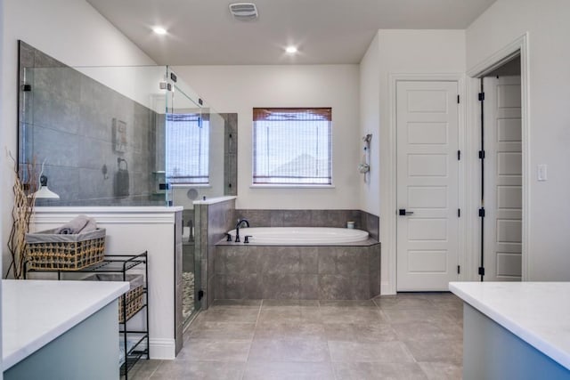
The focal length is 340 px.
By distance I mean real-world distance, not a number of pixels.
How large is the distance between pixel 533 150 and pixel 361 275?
5.73 feet

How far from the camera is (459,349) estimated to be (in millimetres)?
2289

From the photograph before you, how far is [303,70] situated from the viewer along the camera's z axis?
14.6ft

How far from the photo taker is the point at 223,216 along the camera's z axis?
374cm

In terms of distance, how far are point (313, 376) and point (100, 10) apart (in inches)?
133

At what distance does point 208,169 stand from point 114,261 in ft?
5.52

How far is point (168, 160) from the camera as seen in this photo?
2.51 metres

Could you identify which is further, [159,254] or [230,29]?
[230,29]

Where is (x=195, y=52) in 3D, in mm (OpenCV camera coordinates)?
(-1058, -1632, 4008)

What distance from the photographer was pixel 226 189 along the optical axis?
426 cm

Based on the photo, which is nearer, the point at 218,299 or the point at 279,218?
the point at 218,299

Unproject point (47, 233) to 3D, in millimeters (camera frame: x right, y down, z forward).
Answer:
(-1307, 240, 1867)

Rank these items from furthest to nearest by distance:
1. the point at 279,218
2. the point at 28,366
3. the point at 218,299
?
the point at 279,218 > the point at 218,299 > the point at 28,366

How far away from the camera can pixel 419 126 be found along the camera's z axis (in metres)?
3.46

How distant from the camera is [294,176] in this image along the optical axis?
4473 mm

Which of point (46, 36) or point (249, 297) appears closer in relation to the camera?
point (46, 36)

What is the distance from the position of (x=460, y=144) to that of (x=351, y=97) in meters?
1.54

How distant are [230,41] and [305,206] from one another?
2.17 meters

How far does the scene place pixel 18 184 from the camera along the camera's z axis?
6.72 ft

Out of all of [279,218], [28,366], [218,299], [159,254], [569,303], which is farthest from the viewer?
[279,218]

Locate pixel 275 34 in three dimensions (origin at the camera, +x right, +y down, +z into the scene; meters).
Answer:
(-0.10, -1.62, 3.52)

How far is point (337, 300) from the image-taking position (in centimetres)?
324

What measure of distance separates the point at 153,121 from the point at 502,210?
11.3 feet
